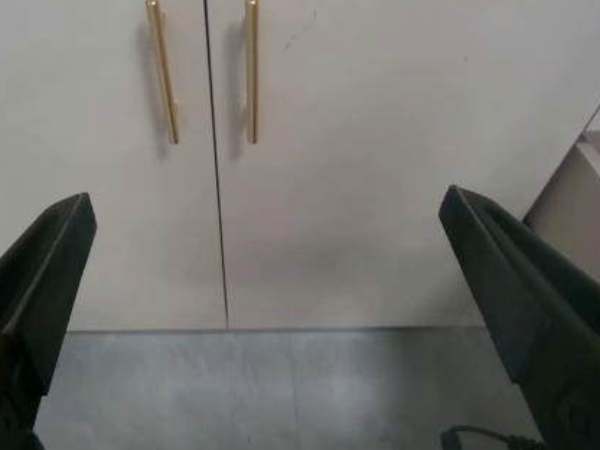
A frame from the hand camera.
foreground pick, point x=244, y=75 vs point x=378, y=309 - Point x=244, y=75
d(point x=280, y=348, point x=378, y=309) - 22cm
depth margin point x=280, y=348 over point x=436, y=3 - 50cm
